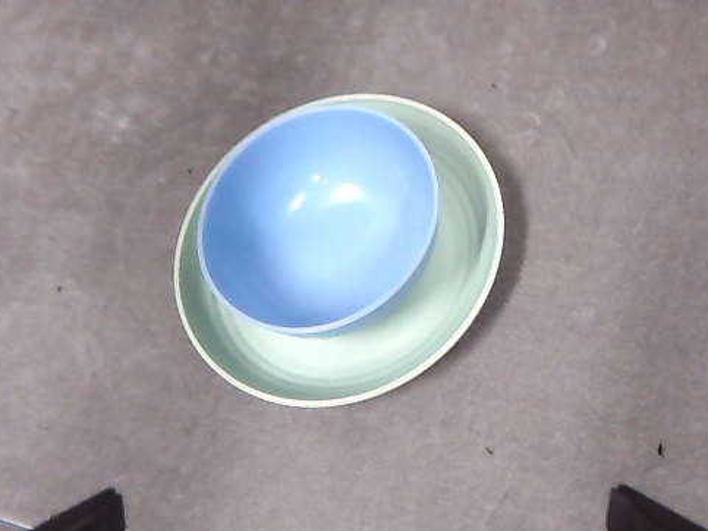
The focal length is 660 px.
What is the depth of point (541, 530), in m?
0.326
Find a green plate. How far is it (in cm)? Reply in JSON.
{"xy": [351, 365], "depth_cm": 37.9}
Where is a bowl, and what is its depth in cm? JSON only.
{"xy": [318, 213], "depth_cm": 42.3}
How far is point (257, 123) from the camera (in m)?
0.460
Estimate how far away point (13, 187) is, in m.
0.503
